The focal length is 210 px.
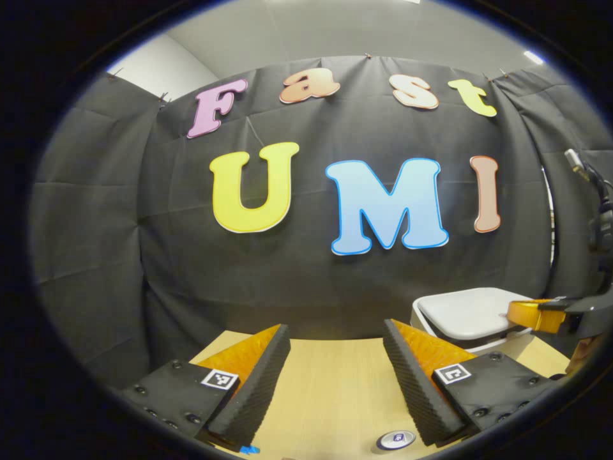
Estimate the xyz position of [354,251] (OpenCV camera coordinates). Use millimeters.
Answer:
(142, 72, 588)

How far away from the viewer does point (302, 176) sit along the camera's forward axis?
24.94 inches

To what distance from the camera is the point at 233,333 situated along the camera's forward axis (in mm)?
728

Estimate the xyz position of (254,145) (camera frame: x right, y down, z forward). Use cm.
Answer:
(-19.3, -34.2, 66.1)

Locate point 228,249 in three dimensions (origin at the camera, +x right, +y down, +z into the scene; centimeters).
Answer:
(-28.0, 7.7, 69.6)

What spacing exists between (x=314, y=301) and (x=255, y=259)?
0.26 metres

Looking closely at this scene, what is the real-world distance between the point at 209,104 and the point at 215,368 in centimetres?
105.4

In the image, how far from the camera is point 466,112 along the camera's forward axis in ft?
1.40

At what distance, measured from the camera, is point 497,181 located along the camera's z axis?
1.338ft

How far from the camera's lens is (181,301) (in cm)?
74.2

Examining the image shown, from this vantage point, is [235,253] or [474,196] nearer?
[474,196]

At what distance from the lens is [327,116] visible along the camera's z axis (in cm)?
58.9

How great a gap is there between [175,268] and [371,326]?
0.82 meters

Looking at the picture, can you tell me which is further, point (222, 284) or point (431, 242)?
point (222, 284)

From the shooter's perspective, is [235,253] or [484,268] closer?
[484,268]

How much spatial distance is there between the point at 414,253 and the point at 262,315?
1.877 feet

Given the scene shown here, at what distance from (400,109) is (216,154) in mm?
696

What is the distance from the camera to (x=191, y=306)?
73.8cm

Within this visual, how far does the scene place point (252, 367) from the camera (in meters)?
0.08

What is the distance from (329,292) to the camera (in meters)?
0.63

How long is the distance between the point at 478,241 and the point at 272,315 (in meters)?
0.73
